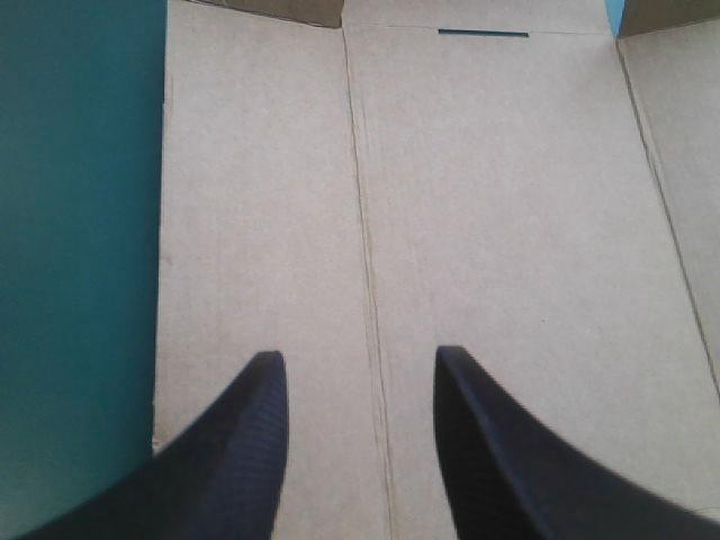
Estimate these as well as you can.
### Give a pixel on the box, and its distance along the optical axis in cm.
x=484, y=203, 30.0 centimetres

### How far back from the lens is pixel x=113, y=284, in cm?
Pixel x=113, y=284 appears at a camera distance of 25.3 centimetres.

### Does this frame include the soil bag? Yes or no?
No

